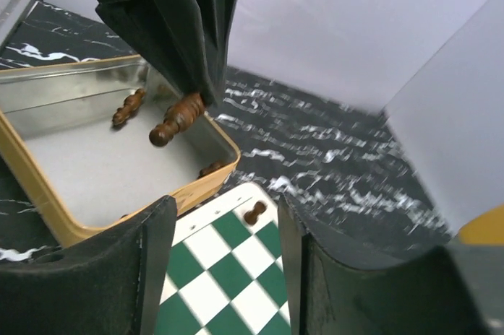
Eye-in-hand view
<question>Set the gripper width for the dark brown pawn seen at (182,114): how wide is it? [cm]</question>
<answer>That'd be about 1.5 cm.</answer>
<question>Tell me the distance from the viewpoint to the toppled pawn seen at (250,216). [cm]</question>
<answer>It's 35.4 cm away.</answer>
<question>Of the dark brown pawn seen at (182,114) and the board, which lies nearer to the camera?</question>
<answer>The dark brown pawn is nearer.</answer>
